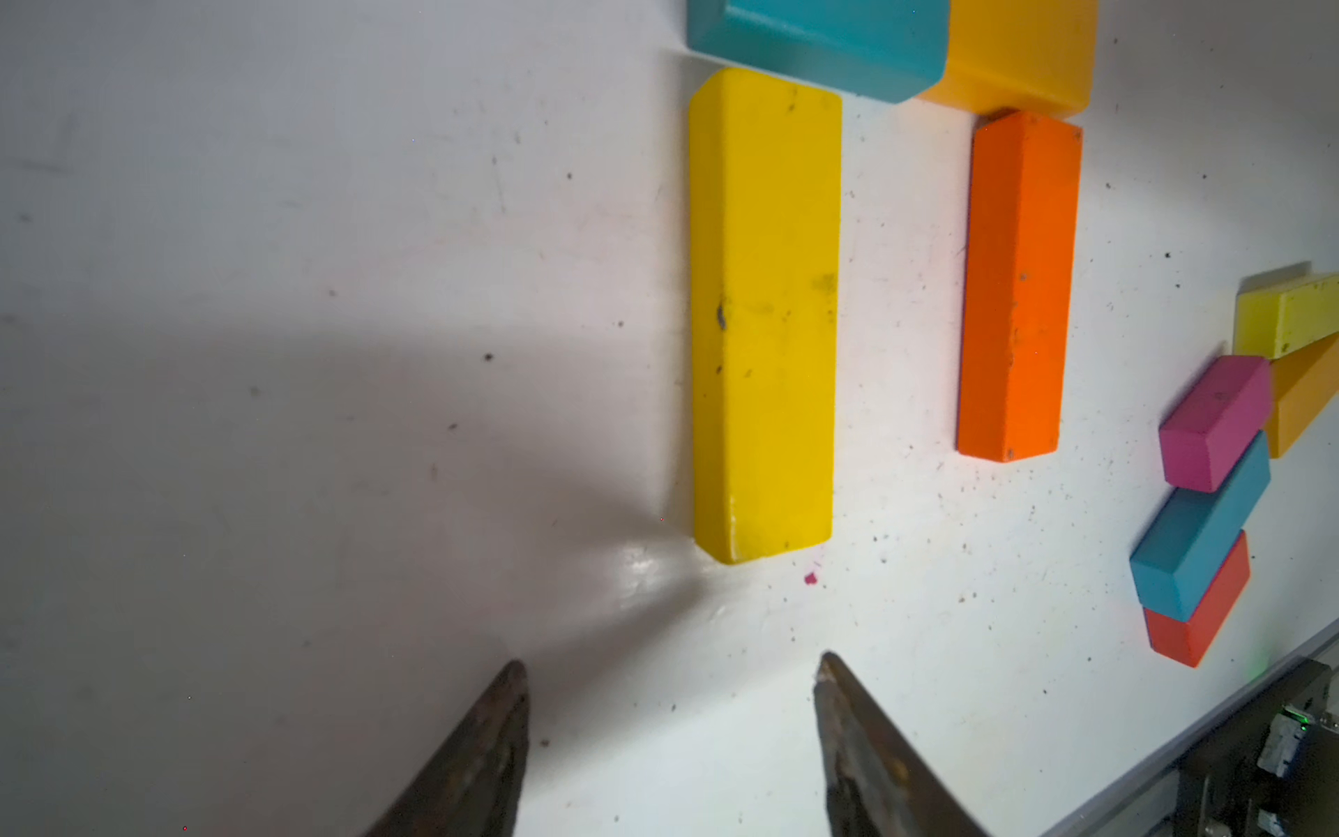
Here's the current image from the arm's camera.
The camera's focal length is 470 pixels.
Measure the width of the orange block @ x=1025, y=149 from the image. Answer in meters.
approximately 0.031 meters
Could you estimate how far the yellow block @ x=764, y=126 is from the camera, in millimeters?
approximately 89 millimeters
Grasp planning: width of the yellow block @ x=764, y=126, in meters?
approximately 0.031 meters
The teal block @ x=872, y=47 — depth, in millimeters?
approximately 98 millimeters
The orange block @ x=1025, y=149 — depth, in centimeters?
approximately 12.3 centimeters
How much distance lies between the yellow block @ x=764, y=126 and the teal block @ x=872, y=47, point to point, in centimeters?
approximately 3.3 centimeters
